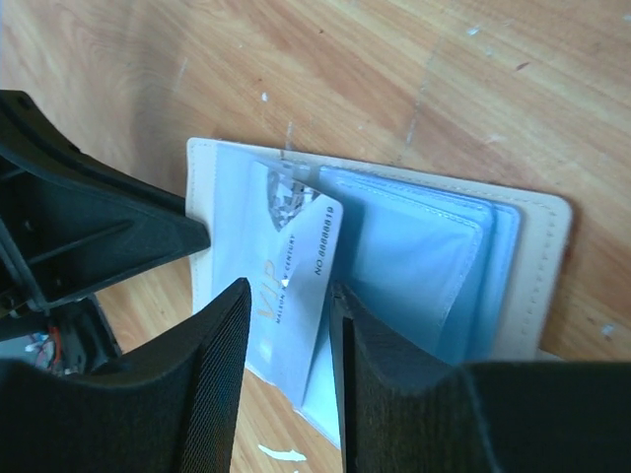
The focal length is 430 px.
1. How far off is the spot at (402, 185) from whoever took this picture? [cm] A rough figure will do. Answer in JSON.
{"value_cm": 13}
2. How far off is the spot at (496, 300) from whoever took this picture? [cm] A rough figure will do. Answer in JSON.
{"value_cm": 12}
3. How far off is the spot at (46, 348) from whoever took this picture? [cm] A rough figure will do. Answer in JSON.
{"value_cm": 40}
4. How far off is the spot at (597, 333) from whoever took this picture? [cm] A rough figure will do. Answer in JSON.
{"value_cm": 10}
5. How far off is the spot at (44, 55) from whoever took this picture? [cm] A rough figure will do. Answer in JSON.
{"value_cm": 37}
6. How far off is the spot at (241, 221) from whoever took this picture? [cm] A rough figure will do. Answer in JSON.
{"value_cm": 19}
